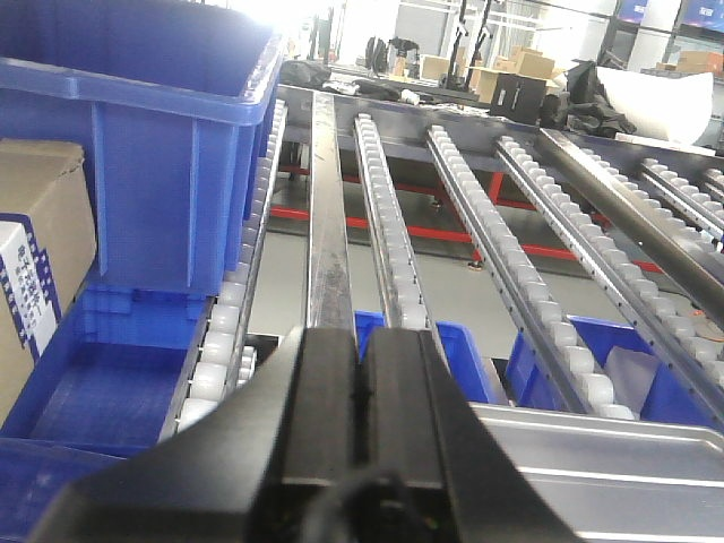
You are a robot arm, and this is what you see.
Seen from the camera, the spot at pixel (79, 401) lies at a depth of 105.4 cm.
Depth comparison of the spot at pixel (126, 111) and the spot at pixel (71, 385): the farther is the spot at pixel (71, 385).
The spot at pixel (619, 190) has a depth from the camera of 87.5 cm.
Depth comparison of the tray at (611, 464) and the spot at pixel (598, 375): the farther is the spot at pixel (598, 375).
